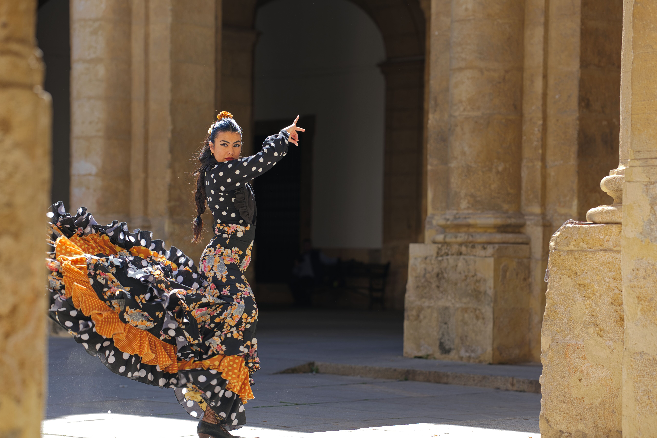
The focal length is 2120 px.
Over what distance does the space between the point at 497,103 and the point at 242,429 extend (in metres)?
8.31

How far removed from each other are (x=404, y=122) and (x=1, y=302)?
109ft

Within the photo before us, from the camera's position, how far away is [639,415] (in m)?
9.02

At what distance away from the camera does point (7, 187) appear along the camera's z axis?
4.51m

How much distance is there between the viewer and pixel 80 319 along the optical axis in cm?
1056

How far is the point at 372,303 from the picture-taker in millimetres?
37528

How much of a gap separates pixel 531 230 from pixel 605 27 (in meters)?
1.95

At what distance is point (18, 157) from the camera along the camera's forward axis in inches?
179

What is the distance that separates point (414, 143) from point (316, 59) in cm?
440

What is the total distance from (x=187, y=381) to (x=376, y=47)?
28.5m

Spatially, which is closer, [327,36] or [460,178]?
[460,178]

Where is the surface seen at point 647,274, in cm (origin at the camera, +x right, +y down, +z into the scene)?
(137, 24, 908)

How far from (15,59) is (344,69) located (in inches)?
1410

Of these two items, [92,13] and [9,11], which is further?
[92,13]

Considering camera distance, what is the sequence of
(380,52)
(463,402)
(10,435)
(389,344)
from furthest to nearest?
(380,52) > (389,344) > (463,402) > (10,435)

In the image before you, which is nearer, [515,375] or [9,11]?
[9,11]

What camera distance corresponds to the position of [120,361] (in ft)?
34.8

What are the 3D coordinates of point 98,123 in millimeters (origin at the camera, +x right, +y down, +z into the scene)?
(-2527, -1049, 23316)

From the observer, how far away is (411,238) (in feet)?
121

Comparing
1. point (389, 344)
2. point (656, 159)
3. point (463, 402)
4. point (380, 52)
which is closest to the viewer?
point (656, 159)

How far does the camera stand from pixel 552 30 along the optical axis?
19.1 m

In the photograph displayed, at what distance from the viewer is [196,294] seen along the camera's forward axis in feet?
36.2

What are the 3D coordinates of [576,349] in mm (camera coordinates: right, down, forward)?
(1197, 627, 10217)
